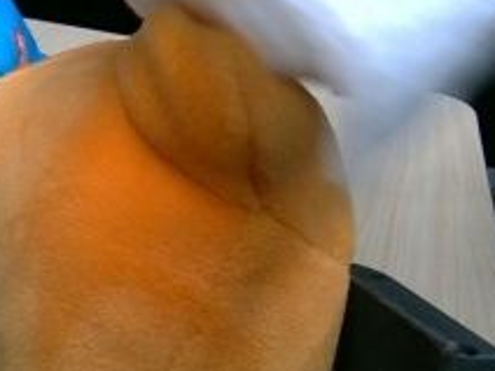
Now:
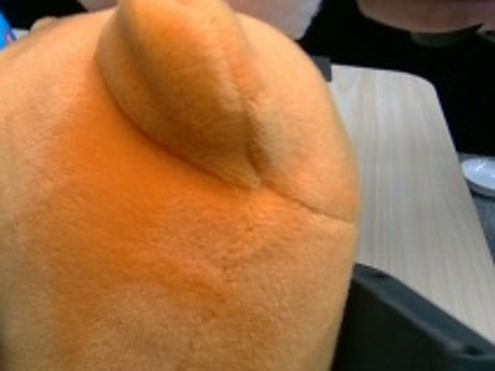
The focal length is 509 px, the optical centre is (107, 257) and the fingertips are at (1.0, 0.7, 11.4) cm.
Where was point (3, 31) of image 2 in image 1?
[14, 29]
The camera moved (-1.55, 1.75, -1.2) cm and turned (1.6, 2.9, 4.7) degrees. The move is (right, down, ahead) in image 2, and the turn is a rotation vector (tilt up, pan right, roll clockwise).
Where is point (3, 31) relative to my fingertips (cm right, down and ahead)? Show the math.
Same point in image 1: (14, 29)
Lens distortion: small
Corrected for the turn = (14, 29) rotated by (-1.6, -2.9, -4.7) degrees = (-29, 53)
Parallax in x = -29 − 3 = -32 px
Pixels from centre = -29 − 107 = -136 px
Depth = (focal length × move right − pixels from centre × move ahead) ÷ parallax = (509 × (-1.55) − (-136) × (-1.2)) ÷ (-32) = (-788.95 − 163.2) ÷ (-32) = -952.15 ÷ (-32) = 29.8 cm
Right of the camera = (x − centre x) × depth ÷ focal length = (3 − 107) × 29.8 ÷ 509 = -6.1 cm
Down from the camera = (y − centre y) × depth ÷ focal length = (31 − 257) × 29.8 ÷ 509 = -13.2 cm
From the fingertips = (right, down, depth) − fingertips = (-6.1, -13.2, 29.8) − (1.0, 0.7, 11.4) = (-7.1, -13.9, 18.4) cm
Between the fingers? no
